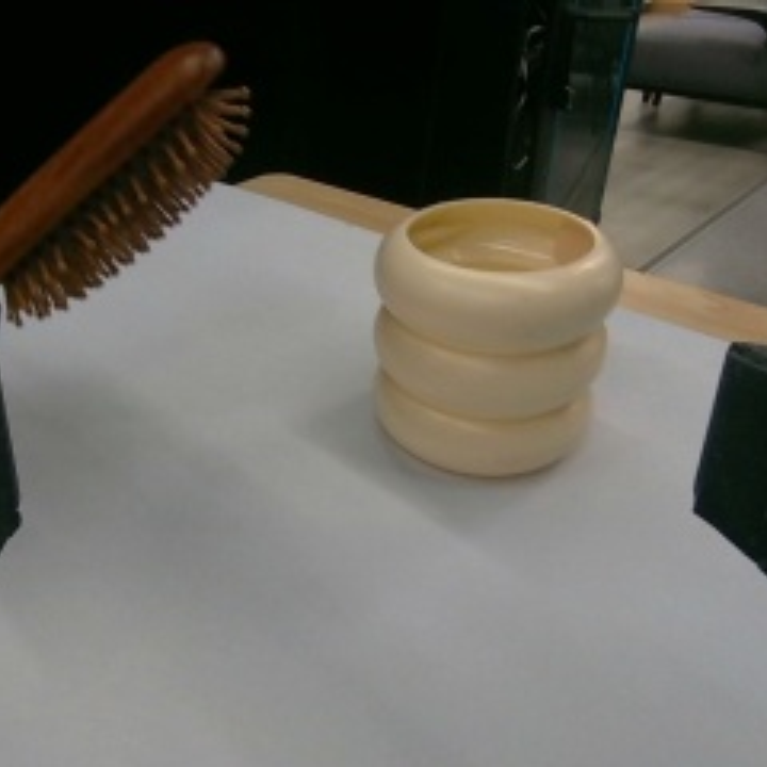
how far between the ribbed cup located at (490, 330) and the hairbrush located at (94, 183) 154 millimeters
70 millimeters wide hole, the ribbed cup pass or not no
